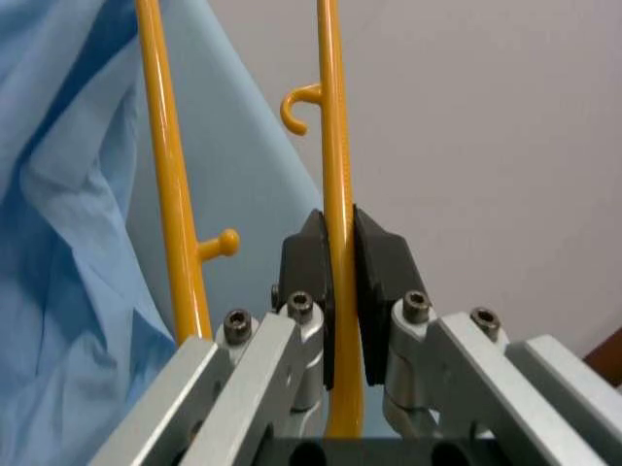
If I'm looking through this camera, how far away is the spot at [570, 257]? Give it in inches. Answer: Approx. 24.5 in.
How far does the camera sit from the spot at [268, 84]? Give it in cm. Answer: Approx. 75.7 cm.
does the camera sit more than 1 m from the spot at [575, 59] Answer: No.
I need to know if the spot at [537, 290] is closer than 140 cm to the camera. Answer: Yes.
